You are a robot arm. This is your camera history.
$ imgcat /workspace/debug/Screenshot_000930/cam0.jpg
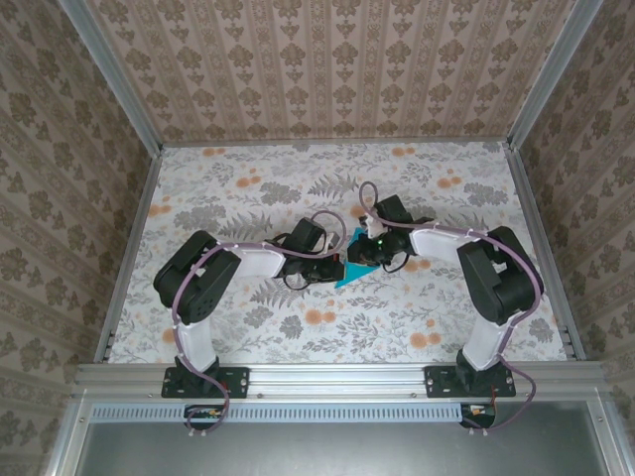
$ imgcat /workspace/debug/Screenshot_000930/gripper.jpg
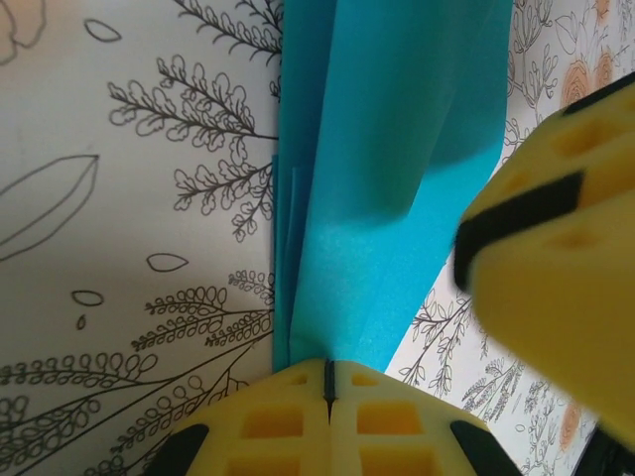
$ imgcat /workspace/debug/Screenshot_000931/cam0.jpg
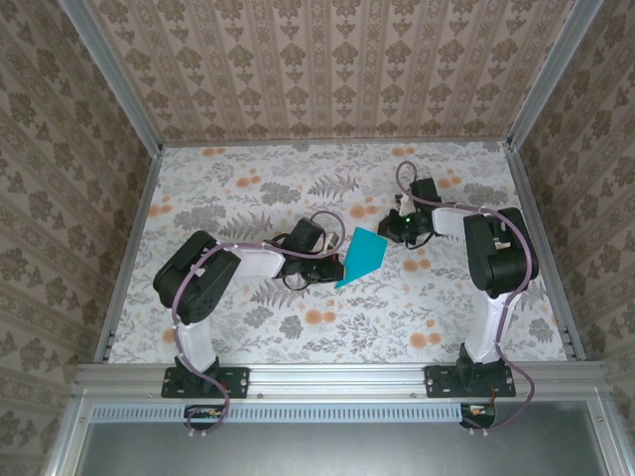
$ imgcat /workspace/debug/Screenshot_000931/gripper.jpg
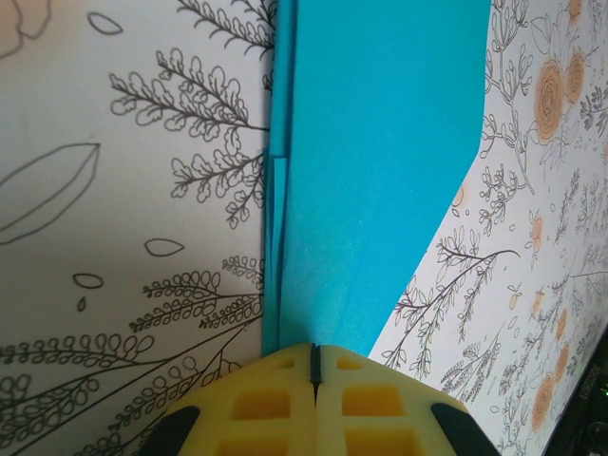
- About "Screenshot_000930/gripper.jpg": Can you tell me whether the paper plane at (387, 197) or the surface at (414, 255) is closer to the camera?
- The paper plane at (387, 197) is closer.
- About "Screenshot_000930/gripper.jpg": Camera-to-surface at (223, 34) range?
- It's about 0.069m away.
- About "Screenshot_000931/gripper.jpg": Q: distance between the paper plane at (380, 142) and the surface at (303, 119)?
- Looks like 0.027m.
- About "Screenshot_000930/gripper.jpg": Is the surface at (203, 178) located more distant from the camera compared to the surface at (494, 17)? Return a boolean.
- false
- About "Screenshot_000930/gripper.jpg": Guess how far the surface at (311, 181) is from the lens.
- Roughly 0.081m.
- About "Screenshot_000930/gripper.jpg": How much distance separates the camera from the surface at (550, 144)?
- It's about 0.071m away.
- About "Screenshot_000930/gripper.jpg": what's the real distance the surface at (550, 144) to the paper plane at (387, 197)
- 0.035m or so.
